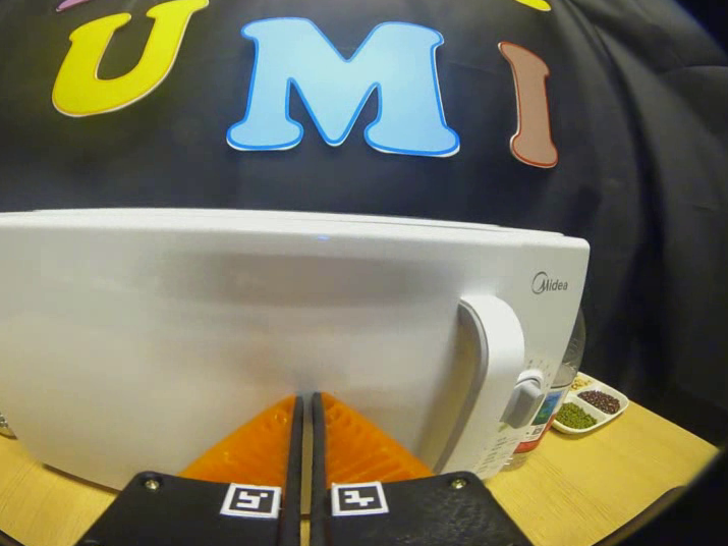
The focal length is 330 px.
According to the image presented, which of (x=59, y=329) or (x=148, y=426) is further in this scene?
(x=148, y=426)

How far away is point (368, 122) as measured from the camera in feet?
1.436

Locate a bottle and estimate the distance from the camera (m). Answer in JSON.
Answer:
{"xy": [545, 410], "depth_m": 0.217}

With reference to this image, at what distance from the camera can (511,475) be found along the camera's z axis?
0.233 metres

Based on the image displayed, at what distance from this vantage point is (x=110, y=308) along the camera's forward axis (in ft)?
0.356

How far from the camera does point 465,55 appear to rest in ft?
1.492

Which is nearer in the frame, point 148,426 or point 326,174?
point 148,426

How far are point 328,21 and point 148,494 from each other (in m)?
0.651

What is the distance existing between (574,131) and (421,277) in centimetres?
67.3

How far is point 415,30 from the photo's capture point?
1.413 ft

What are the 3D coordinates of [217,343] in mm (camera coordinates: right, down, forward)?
(-58, 33, 123)

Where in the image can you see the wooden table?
[597,485]

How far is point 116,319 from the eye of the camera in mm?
110

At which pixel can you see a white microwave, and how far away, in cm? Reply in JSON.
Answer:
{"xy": [220, 324], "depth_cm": 12.1}

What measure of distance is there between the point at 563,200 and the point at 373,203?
1.280ft

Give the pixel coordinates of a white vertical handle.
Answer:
(496, 374)

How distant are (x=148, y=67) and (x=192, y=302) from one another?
537 mm

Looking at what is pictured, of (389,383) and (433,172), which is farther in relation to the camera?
(433,172)

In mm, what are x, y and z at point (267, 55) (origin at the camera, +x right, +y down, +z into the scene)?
(-133, -386, 395)

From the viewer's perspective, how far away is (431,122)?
1.492 ft

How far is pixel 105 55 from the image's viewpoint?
328 millimetres
